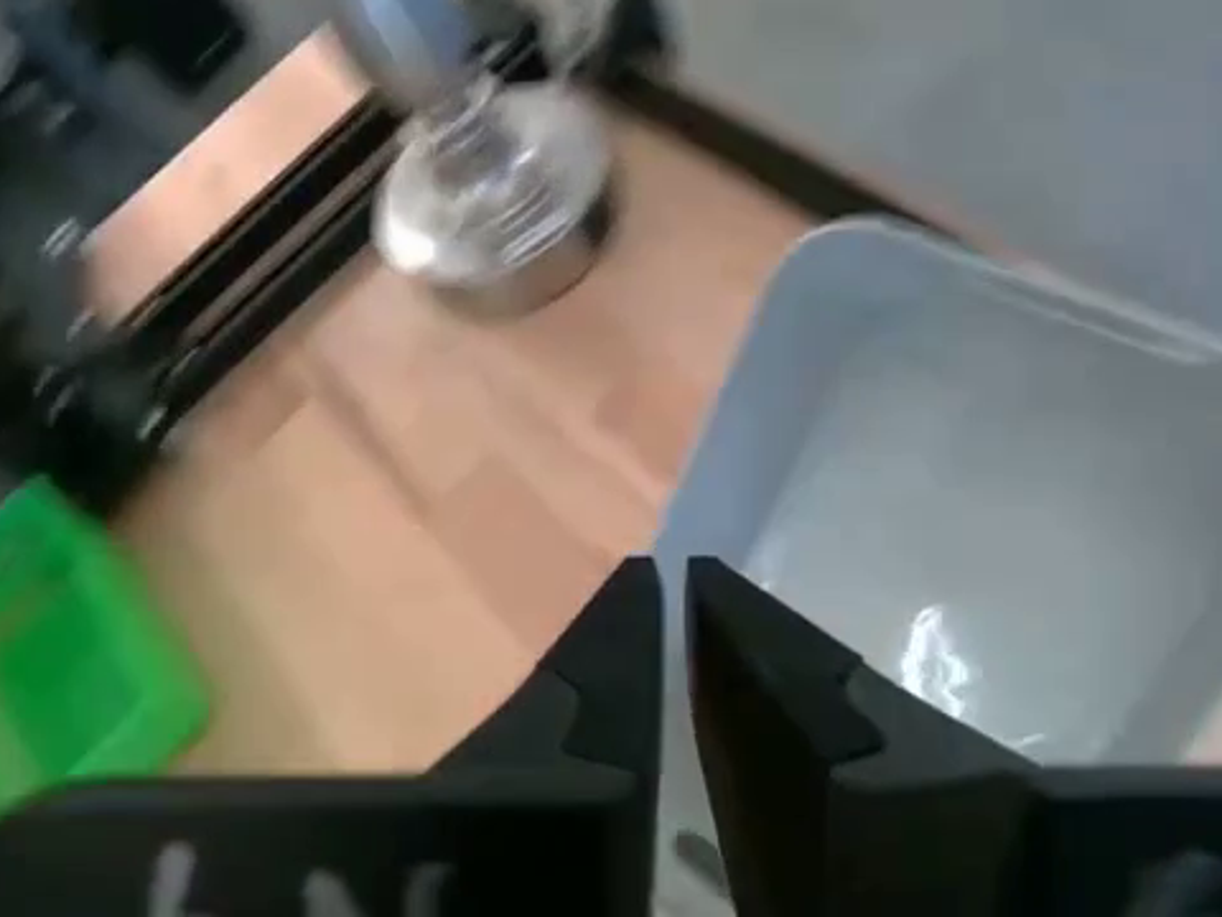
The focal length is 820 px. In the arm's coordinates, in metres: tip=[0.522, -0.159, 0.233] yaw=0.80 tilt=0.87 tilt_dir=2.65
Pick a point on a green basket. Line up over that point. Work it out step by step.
Green basket: pixel (26, 673)
Where the gripper would land: (818, 772)
Offset right in the image ≈ -0.387 m
Offset up in the image ≈ 0.058 m
Image right, in the arm's axes = (cos(yaw), sin(yaw)) = (cos(0.80), sin(0.80)) = (0.697, 0.717)
Image up, in the arm's axes = (-sin(yaw), cos(yaw)) = (-0.717, 0.697)
Move = offset right · image right + offset up · image up = -0.387 · (0.697, 0.717) + 0.058 · (-0.717, 0.697) = (-0.311, -0.237) m
New position = tip + move = (0.522, -0.159) + (-0.311, -0.237) = (0.211, -0.396) m
Distance to move = √((-0.311)² + (-0.237)²) = 0.391 m
Lined up already (within 0.02 m)? 0.391 ≥ 0.02, so no
